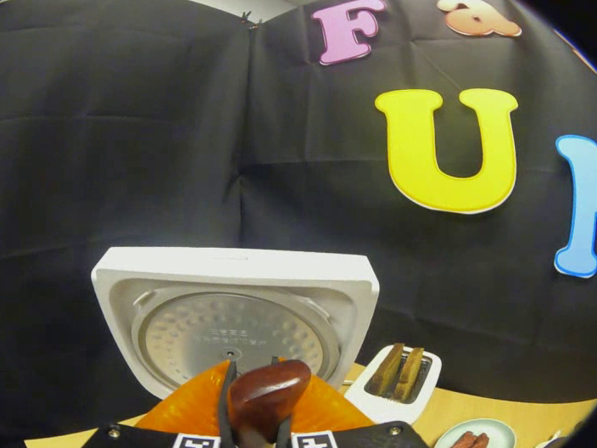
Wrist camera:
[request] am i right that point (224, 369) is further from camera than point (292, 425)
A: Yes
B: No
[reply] A
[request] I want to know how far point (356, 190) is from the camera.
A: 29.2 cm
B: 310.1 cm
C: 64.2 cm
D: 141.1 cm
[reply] C
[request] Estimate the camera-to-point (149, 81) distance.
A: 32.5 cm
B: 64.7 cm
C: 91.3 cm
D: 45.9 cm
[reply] B
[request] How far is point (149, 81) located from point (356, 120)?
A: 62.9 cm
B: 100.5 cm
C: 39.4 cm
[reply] A
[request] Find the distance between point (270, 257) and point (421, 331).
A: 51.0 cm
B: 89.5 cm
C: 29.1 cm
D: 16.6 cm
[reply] A
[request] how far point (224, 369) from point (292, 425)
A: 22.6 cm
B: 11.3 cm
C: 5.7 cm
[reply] C
